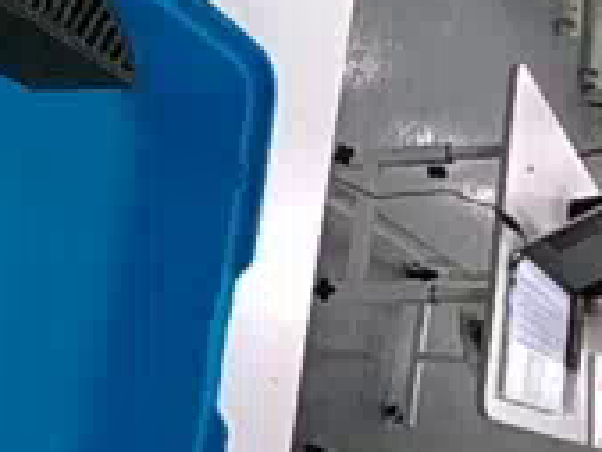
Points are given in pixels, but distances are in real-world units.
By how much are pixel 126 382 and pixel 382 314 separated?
79.80 inches

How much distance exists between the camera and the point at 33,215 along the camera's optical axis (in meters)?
0.41

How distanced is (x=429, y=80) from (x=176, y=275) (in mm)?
2383

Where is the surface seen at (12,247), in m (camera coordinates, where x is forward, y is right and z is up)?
(0.396, -0.136, -0.011)

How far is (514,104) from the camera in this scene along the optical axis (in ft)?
4.18

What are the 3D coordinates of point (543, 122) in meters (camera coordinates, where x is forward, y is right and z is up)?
(1.398, 0.448, 0.191)

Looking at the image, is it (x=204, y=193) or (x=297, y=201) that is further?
(x=297, y=201)

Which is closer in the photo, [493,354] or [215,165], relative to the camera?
[215,165]

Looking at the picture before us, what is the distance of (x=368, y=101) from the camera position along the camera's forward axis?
2.34 m

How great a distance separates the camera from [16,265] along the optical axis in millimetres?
397

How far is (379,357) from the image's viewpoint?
2375 mm

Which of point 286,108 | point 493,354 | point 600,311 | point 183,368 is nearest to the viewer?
point 183,368

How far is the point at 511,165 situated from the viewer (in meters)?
1.24

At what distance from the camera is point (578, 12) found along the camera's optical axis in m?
4.02

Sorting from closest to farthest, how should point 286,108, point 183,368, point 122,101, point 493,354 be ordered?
point 183,368
point 122,101
point 286,108
point 493,354

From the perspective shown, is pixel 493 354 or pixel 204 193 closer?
pixel 204 193

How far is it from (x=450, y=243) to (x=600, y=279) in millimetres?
1426

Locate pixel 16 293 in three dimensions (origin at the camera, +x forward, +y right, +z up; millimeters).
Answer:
(396, -135, -34)

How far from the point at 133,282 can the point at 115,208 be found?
0.140 feet

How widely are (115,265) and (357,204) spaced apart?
1.12m

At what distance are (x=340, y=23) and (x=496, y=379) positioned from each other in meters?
0.70

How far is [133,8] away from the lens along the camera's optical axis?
38.4 centimetres

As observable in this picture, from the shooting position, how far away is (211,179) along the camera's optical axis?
0.44 meters
